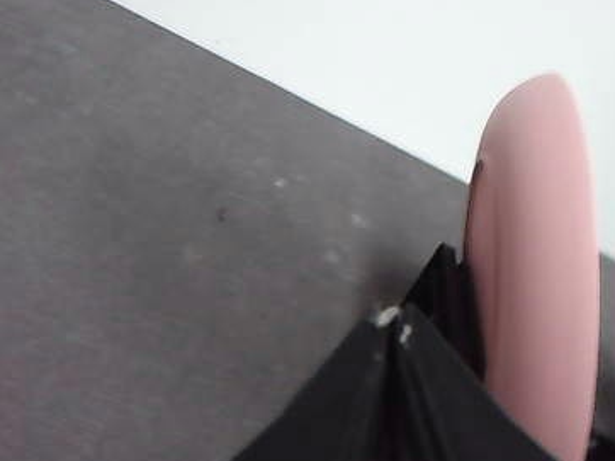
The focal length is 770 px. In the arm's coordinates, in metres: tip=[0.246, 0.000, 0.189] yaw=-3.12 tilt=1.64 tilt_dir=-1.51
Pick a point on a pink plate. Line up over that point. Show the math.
Pink plate: at (536, 257)
Where the gripper would land: below the picture
Error right in the picture ≈ 0.065 m
Error up in the picture ≈ 0.137 m
Picture right, in the arm's axes = (cos(yaw), sin(yaw)) = (cos(-3.12), sin(-3.12)) = (-1.000, -0.022)
Picture up, in the arm's axes = (-sin(yaw), cos(yaw)) = (0.022, -1.000)
Move = error right × picture right + error up × picture up = 0.065 × (-1.000, -0.022) + 0.137 × (0.022, -1.000) = (-0.062, -0.138) m
Target = tip + move = (0.246, 0.000) + (-0.062, -0.138) = (0.184, -0.138) m
Length of the move = √((-0.062)² + (-0.138)²) = 0.151 m
Lined up already (within 0.02 m)? 0.151 ≥ 0.02, so no
